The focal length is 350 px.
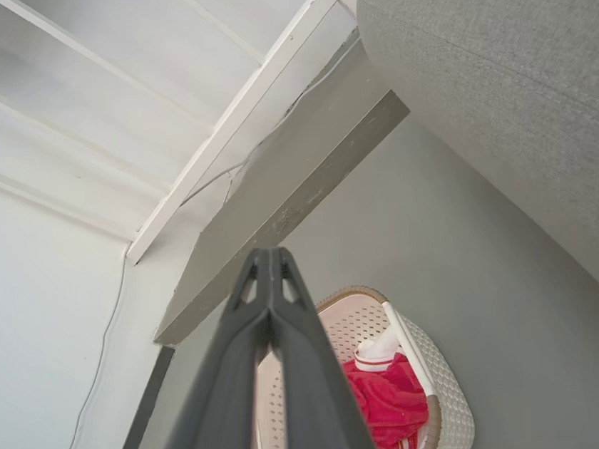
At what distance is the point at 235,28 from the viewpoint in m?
0.873

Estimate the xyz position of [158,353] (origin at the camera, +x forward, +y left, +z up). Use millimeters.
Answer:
(1015, 426, -396)

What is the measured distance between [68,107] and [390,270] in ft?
2.969

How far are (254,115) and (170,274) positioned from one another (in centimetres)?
54.1

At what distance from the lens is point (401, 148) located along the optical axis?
2.301 ft

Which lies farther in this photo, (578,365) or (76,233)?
(76,233)

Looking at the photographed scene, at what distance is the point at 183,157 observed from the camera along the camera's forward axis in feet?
3.416

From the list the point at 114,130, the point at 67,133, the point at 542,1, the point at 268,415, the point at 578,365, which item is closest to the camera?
the point at 542,1

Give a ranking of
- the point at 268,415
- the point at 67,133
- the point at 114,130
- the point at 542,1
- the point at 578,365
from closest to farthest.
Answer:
1. the point at 542,1
2. the point at 578,365
3. the point at 268,415
4. the point at 67,133
5. the point at 114,130

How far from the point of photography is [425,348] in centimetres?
38.8

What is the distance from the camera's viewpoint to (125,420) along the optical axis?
94.9cm

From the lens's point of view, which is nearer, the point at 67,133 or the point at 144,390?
the point at 67,133

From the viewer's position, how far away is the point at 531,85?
7.93 inches

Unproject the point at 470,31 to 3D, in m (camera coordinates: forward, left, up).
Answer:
(0.239, -0.112, 0.126)

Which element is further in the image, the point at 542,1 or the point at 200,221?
the point at 200,221

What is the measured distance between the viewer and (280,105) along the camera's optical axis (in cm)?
101.3

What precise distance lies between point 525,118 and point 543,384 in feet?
1.041

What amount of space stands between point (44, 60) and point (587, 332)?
1144mm

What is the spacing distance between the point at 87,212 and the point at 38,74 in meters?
0.373

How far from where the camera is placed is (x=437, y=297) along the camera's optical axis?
51.7 centimetres

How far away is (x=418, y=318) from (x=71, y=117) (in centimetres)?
96.7

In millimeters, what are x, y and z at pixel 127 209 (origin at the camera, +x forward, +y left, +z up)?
(961, 496, 43)

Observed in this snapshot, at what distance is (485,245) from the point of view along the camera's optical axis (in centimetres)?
50.0
